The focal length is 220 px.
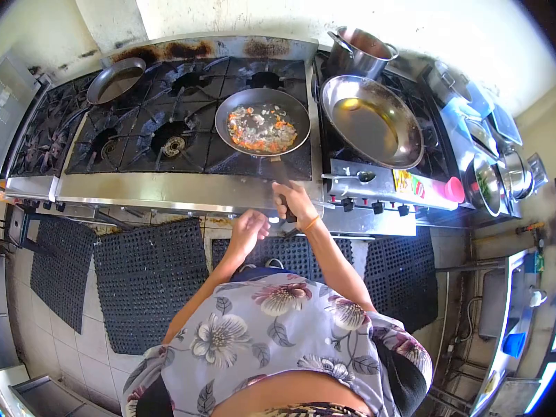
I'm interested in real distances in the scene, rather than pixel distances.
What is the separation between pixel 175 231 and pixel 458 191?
1.565 m

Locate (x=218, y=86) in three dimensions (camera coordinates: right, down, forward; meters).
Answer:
(-0.213, -0.452, 0.680)

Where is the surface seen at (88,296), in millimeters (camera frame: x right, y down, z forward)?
(-1487, 690, 1081)

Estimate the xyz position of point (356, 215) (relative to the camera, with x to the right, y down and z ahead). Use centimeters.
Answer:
(36.4, 3.1, 95.0)

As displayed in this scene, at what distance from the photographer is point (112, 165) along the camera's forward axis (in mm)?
551

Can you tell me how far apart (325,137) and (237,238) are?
0.472 metres

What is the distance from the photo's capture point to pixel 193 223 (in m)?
1.332

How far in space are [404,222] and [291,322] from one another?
998 mm

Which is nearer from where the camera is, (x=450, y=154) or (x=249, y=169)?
(x=249, y=169)

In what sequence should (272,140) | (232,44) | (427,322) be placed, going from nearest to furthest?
(272,140) < (232,44) < (427,322)

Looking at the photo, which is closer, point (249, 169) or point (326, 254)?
point (326, 254)

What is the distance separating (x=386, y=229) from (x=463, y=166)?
539 mm

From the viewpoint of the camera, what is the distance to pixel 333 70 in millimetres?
716

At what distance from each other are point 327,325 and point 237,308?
0.351 feet

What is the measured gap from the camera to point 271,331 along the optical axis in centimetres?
19.7

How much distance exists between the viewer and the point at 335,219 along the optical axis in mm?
955

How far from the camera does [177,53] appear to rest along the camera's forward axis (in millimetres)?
665

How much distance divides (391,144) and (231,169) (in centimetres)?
54.2

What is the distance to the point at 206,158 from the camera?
596 mm

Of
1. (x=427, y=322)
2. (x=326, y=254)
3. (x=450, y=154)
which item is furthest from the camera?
(x=427, y=322)

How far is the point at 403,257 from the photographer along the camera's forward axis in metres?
1.474

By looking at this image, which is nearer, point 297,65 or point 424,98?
point 297,65

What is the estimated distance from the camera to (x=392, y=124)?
66.0cm
